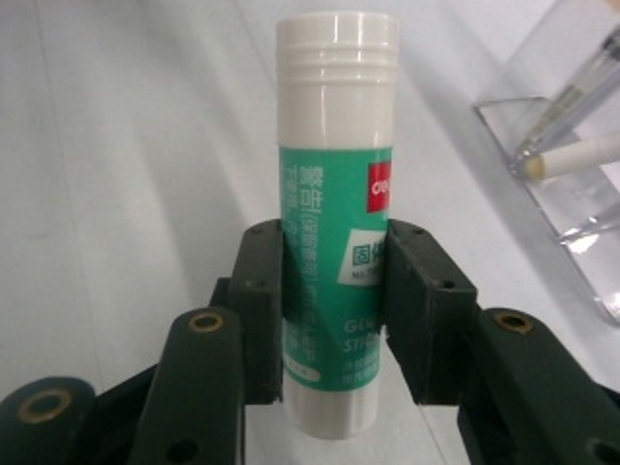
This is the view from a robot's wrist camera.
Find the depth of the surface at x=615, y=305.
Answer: Approximately 7.1 in.
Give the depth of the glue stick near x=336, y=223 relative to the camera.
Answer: Approximately 3.4 in.
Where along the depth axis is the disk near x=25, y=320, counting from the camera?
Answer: Not in frame.
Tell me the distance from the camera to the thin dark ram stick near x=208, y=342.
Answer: Not visible.
